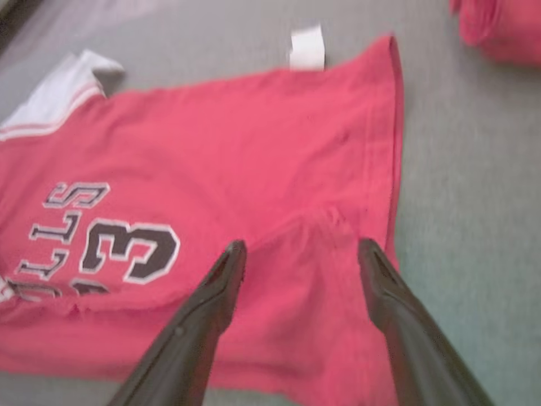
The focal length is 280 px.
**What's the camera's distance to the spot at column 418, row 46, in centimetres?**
Somewhere near 19.1 cm.

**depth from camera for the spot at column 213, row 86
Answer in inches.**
Approximately 9.6 in.

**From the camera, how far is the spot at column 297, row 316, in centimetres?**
Close to 14.3 cm.

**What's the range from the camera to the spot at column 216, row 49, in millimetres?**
It's about 266 mm away.

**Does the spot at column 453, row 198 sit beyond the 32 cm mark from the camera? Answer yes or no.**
no

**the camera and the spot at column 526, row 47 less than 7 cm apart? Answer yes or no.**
no

